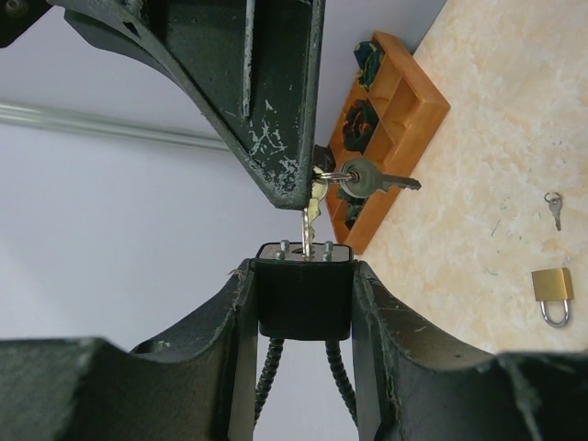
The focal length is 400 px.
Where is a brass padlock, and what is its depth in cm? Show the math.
Pixel: (551, 279)
Edges: (550, 269), (559, 327)
Apparent size = √((559 − 550)² + (327 − 269)²) = 59 px
Actual size ≈ 5.8 cm
Depth = focal length × actual size / apparent size = 400 × 5.8 / 59 = 39.3 cm
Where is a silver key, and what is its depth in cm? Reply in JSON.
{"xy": [554, 199], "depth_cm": 41.0}
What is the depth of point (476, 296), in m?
0.503
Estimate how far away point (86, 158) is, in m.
0.812
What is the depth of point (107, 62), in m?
0.747
